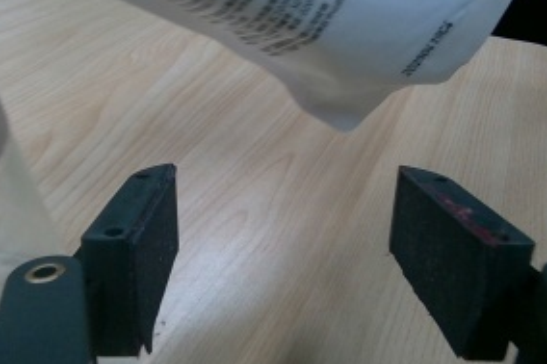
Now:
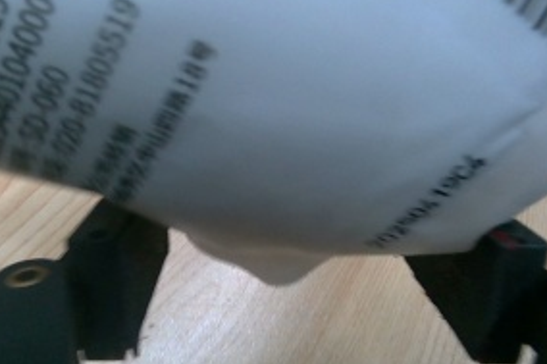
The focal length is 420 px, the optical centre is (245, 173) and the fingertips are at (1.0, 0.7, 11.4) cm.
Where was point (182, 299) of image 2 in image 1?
[213, 226]
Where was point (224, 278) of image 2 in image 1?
[251, 205]
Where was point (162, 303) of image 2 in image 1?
[195, 235]
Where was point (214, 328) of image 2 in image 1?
[233, 259]
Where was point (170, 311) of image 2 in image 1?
[201, 241]
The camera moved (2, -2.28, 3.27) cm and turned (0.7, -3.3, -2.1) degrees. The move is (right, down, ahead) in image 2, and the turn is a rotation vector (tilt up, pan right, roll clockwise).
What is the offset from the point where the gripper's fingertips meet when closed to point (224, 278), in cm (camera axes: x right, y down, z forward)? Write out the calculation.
In image 1: (251, 205)
Lens distortion: small
Corrected for the turn = (251, 205) rotated by (-0.7, 3.3, 2.1) degrees = (274, 211)
Disparity in y = 211 - 278 = -67 px
Pixels from centre = 211 - 173 = 38 px
Depth = (focal length * move down - pixels from centre * move ahead) / disparity = (420 * (-2.28) - 38 * 3.27) / (-67) = (-957.6 - 124.26) / (-67) = -1081.86 / (-67) = 16.1 cm
Right of the camera = (x - centre x) * depth / focal length = (224 - 245) * 16.1 / 420 = -0.8 cm
Down from the camera = (y - centre y) * depth / focal length = (278 - 173) * 16.1 / 420 = 4.0 cm
Offset = (right, down, depth) - fingertips = (-0.8, 4.0, 16.1) - (1.0, 0.7, 11.4) = (-1.8, 3.3, 4.7) cm
Between the fingers? no
